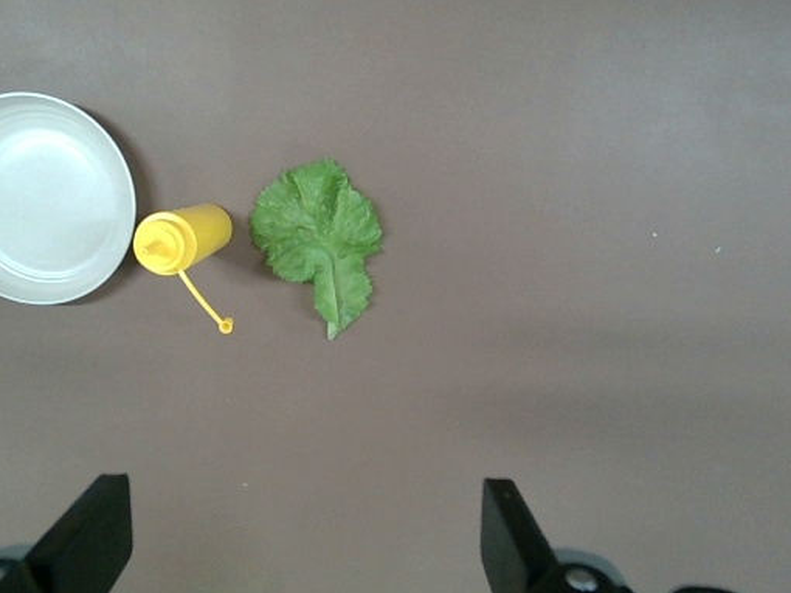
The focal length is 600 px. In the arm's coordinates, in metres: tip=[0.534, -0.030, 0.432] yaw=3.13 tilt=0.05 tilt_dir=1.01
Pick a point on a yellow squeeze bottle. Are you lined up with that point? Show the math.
Yellow squeeze bottle: pixel (177, 239)
Spot straight below the gripper: (347, 268)
Gap right in the image ≈ -0.120 m
Gap up in the image ≈ 0.043 m
Image right, in the arm's axes = (cos(yaw), sin(yaw)) = (cos(3.13), sin(3.13)) = (-1.000, 0.012)
Image up, in the arm's axes = (-sin(yaw), cos(yaw)) = (-0.012, -1.000)
Move = gap right × image right + gap up × image up = -0.120 × (-1.000, 0.012) + 0.043 × (-0.012, -1.000) = (0.119, -0.044) m
Target = tip + move = (0.534, -0.030) + (0.119, -0.044) = (0.653, -0.074) m
Length of the move = √(0.119² + (-0.044)²) = 0.127 m
Lined up (within 0.02 m)? 0.127 ≥ 0.02, so no
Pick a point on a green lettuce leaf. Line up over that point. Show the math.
Green lettuce leaf: pixel (314, 225)
Spot straight below the gripper: (347, 268)
Gap right in the image ≈ -0.030 m
Gap up in the image ≈ 0.041 m
Image right, in the arm's axes = (cos(yaw), sin(yaw)) = (cos(3.13), sin(3.13)) = (-1.000, 0.012)
Image up, in the arm's axes = (-sin(yaw), cos(yaw)) = (-0.012, -1.000)
Move = gap right × image right + gap up × image up = -0.030 × (-1.000, 0.012) + 0.041 × (-0.012, -1.000) = (0.030, -0.041) m
Target = tip + move = (0.534, -0.030) + (0.030, -0.041) = (0.564, -0.071) m
Length of the move = √(0.030² + (-0.041)²) = 0.051 m
Lined up already (within 0.02 m)? 0.051 ≥ 0.02, so no
